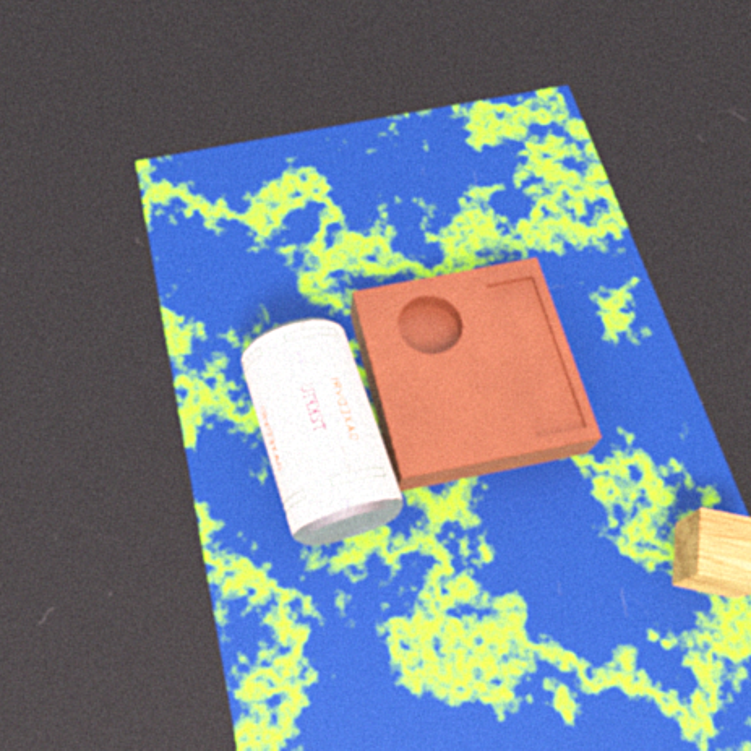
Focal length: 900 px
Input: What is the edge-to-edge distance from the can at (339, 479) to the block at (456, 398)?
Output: 5 mm.
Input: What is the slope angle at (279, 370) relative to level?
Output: 27 deg.
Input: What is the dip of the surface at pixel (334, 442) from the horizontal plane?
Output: 4 deg.
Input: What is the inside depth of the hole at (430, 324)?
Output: 13 mm.
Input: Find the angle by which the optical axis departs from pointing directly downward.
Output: 23 deg.
